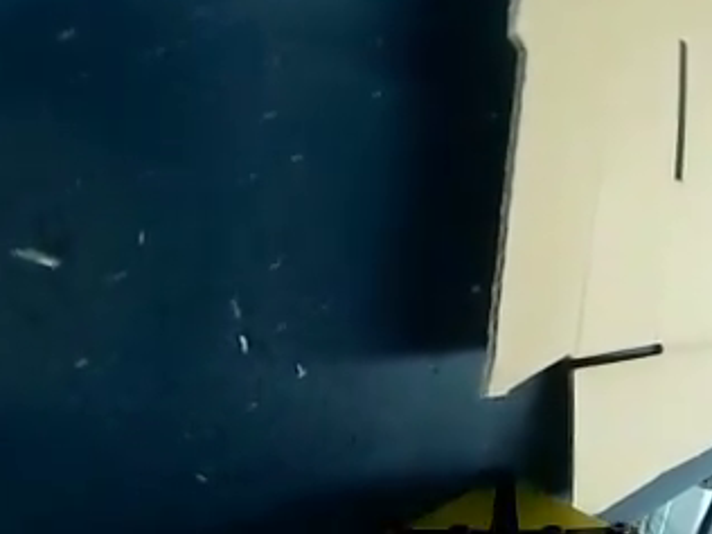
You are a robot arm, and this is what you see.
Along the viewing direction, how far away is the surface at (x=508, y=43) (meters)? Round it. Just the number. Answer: 0.08
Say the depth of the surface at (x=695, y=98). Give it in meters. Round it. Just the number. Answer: 0.11
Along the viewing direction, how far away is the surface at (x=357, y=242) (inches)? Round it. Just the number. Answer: 3
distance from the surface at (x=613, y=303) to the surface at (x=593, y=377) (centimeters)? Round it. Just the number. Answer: 2
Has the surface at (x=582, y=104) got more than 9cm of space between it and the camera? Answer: No.
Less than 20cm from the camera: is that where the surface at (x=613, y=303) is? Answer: Yes.
